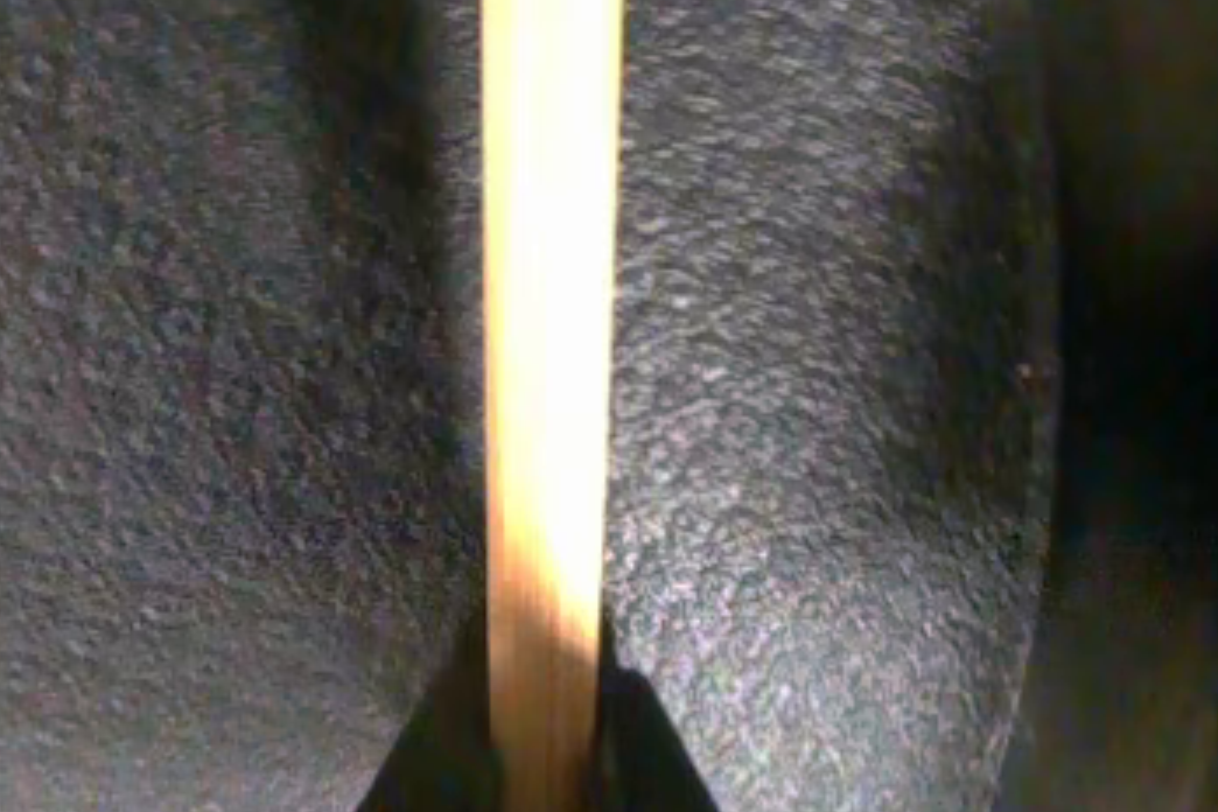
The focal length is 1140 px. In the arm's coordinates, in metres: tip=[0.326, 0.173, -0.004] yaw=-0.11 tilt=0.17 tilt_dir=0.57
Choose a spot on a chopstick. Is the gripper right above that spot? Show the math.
Chopstick: pixel (554, 106)
Going straight down, the gripper lands at: (533, 728)
Gap right in the picture ≈ -0.001 m
Gap up in the picture ≈ 0.053 m
Picture right, in the arm's axes = (cos(yaw), sin(yaw)) = (cos(-0.11), sin(-0.11)) = (0.994, -0.110)
Picture up, in the arm's axes = (-sin(yaw), cos(yaw)) = (0.110, 0.994)
Move = gap right · picture right + gap up · picture up = -0.001 · (0.994, -0.110) + 0.053 · (0.110, 0.994) = (0.005, 0.053) m
Target = tip + move = (0.326, 0.173) + (0.005, 0.053) = (0.331, 0.226) m
Distance to move = √(0.005² + 0.053²) = 0.053 m
Lined up (within 0.02 m)? 0.053 ≥ 0.02, so no
